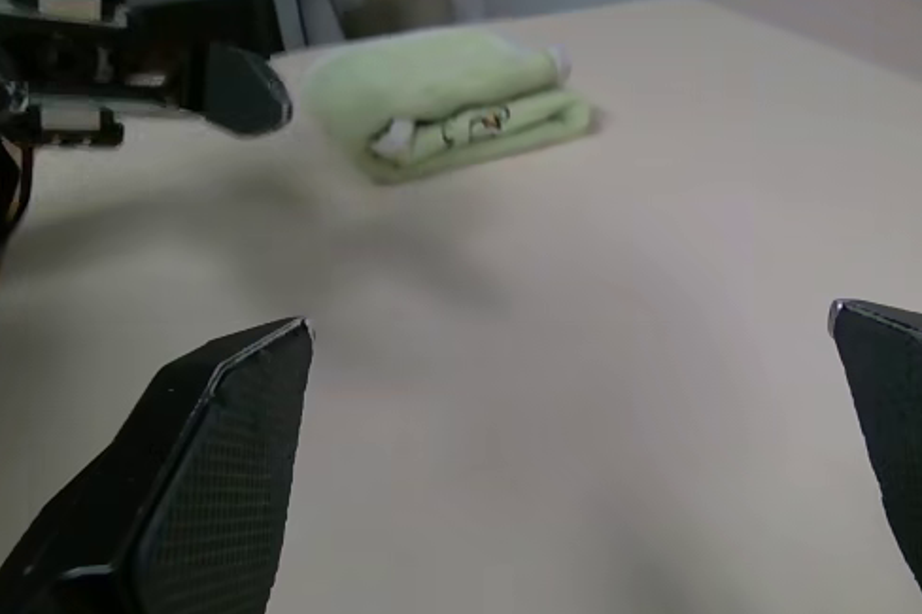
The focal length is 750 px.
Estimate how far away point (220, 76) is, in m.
0.248
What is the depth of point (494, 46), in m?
0.486
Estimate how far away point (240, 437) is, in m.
0.074
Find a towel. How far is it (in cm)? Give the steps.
Location: (422, 104)
Endpoints: (325, 128), (569, 65)
Size in pixels = sqrt((569 - 325)^2 + (128 - 65)^2) = 252 px
Real size: about 15.2 cm
Depth = focal length * real size / size in pixels = 750 * 15.2 / 252 = 45.2 cm
